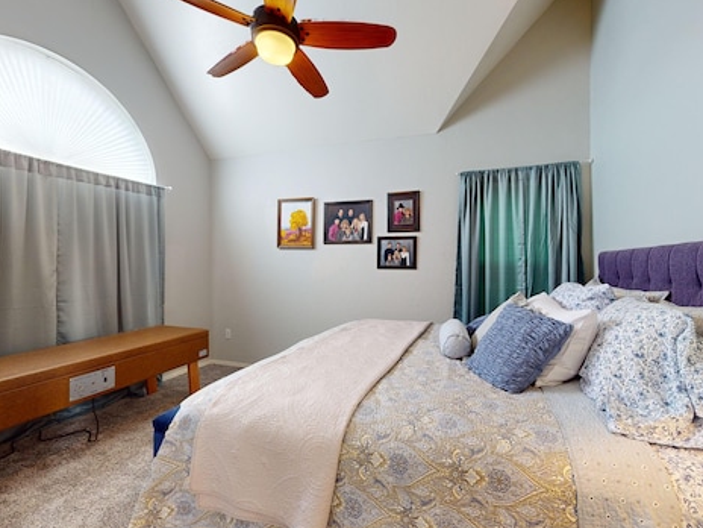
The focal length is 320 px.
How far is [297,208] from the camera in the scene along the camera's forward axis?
357 centimetres

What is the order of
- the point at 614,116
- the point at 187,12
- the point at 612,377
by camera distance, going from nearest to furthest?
the point at 612,377
the point at 614,116
the point at 187,12

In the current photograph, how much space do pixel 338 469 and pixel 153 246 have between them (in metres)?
3.01

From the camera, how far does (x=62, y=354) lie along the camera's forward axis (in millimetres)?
2100

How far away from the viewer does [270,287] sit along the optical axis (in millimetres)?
3703

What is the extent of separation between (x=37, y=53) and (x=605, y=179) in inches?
165

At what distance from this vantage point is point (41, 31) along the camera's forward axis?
234 centimetres

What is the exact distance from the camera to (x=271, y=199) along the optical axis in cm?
369

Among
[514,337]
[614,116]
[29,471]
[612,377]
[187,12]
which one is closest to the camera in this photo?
[612,377]

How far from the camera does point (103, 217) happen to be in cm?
273

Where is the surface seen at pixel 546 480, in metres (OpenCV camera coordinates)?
(0.48, 0.53, 0.79)

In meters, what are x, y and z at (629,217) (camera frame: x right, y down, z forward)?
(1.76, -0.29, 1.99)

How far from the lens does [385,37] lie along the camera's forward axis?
5.22ft

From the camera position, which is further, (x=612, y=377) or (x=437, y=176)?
(x=437, y=176)

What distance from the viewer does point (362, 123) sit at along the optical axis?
3.18m

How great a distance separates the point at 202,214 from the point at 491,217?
3130 mm

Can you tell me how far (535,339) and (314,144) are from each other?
9.78ft

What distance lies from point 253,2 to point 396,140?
1585mm

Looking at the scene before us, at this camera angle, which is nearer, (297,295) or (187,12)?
(187,12)

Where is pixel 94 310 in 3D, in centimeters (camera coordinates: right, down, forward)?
(-206, 37, 267)

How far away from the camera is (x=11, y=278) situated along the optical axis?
219cm

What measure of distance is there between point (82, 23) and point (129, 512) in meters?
3.36
